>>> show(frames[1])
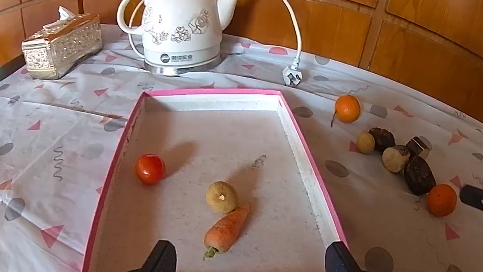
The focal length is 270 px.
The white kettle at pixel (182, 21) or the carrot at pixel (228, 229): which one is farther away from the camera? the white kettle
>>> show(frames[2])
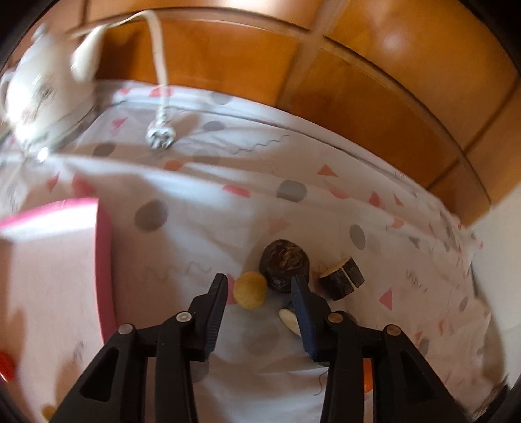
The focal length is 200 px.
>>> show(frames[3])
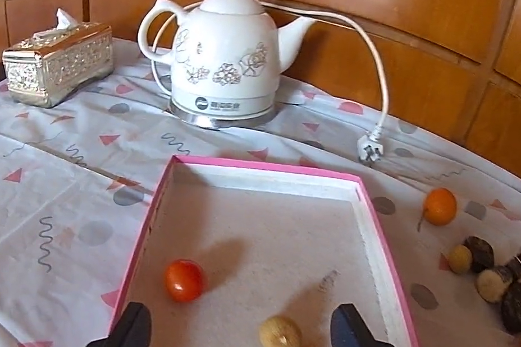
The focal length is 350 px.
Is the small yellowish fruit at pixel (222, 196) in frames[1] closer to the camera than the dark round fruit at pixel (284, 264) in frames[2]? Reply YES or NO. NO
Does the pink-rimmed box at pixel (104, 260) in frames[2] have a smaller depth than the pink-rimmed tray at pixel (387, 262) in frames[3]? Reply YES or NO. YES
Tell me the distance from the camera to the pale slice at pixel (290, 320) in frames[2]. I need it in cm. about 14.0cm
